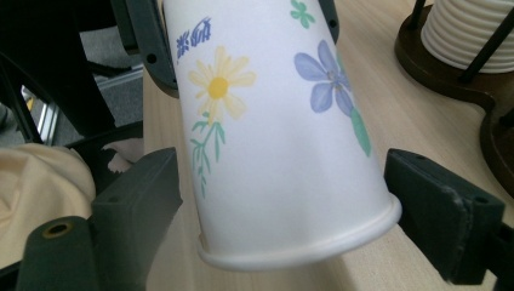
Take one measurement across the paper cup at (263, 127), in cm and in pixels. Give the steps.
True size ~ 4.8 cm
Edges: (186, 139), (359, 114)
Apparent size = sqrt((359 - 186)**2 + (139 - 114)**2) = 175 px
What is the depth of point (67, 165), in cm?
26.2
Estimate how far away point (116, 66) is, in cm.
143.7
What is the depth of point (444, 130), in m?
0.17
